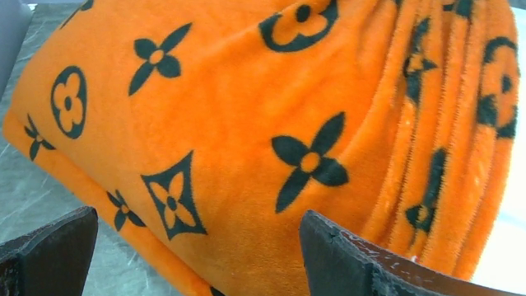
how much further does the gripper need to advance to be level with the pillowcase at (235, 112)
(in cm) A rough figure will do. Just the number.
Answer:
9
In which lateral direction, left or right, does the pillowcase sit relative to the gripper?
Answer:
right
